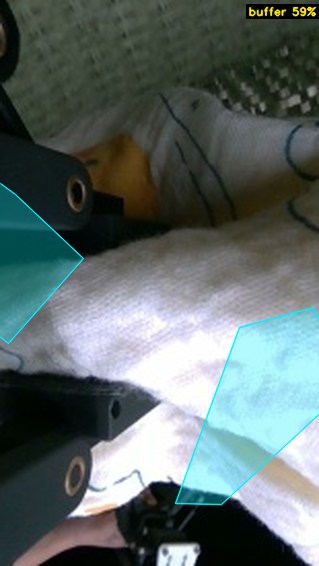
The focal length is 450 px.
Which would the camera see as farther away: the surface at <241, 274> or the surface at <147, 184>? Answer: the surface at <147, 184>
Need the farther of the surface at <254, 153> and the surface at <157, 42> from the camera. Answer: the surface at <157, 42>
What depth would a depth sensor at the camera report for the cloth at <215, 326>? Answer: 2.8 inches
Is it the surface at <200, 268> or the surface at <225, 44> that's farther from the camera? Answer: the surface at <225, 44>
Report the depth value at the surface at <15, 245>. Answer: 3.2 inches
